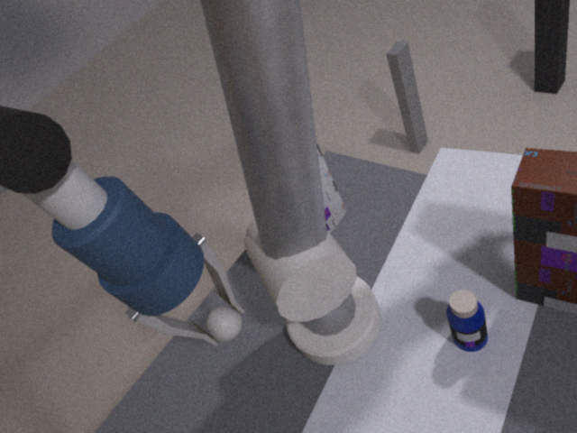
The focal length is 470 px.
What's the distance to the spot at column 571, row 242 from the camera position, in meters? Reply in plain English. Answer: About 0.479m from the camera.
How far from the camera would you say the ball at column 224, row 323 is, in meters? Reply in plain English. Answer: Approximately 0.509m.
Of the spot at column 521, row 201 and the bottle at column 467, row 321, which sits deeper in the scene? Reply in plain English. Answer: The bottle at column 467, row 321 lies farther out.
